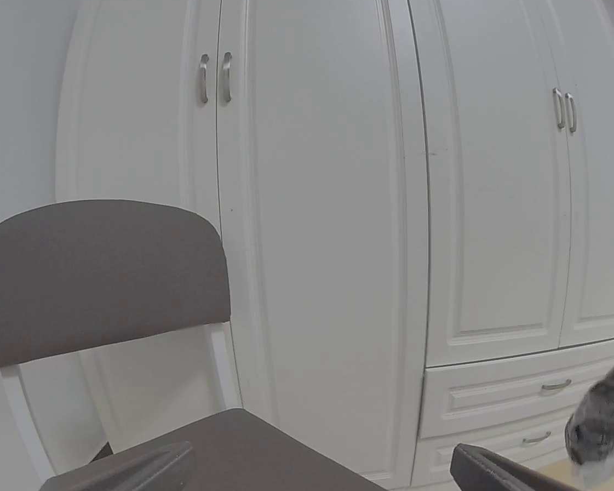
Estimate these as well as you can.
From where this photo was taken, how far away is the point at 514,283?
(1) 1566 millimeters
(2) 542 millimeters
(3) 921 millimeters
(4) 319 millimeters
2
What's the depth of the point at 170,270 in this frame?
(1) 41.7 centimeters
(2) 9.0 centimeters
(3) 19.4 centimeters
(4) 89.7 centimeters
1
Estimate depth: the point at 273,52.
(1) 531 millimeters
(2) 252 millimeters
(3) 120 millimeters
1
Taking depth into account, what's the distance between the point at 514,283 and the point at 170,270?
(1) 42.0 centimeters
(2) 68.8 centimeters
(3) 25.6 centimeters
2
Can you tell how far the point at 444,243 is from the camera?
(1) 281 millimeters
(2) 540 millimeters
2
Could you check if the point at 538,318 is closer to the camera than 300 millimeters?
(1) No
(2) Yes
1
